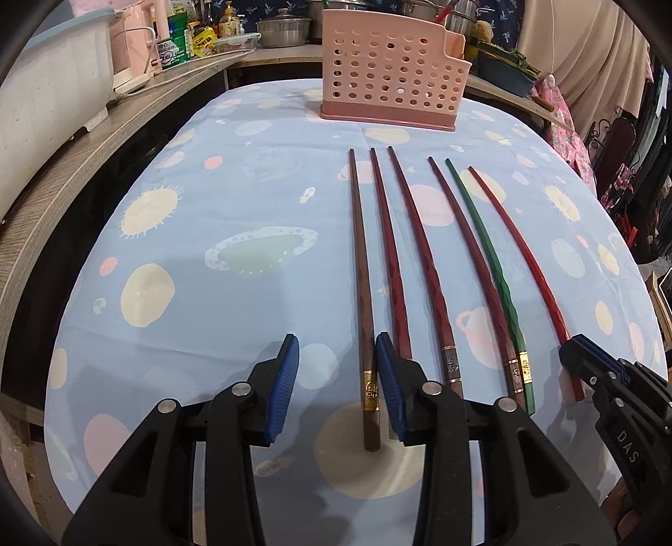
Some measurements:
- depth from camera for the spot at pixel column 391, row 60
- Roughly 8.4 in.
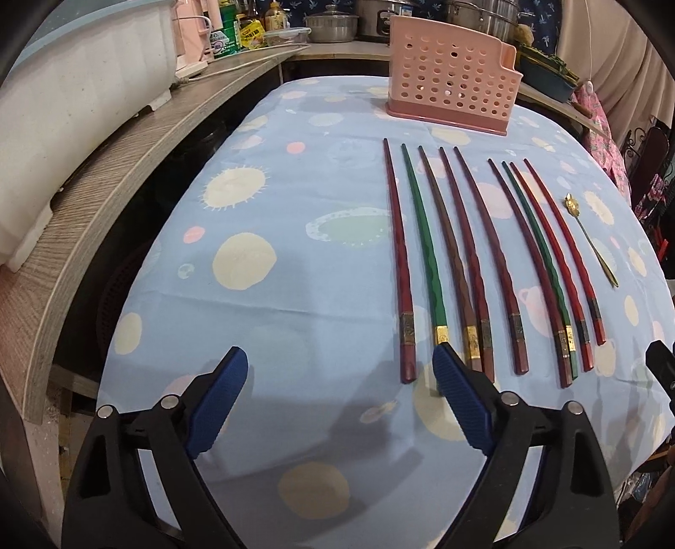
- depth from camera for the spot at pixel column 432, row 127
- Roughly 10.8 in.
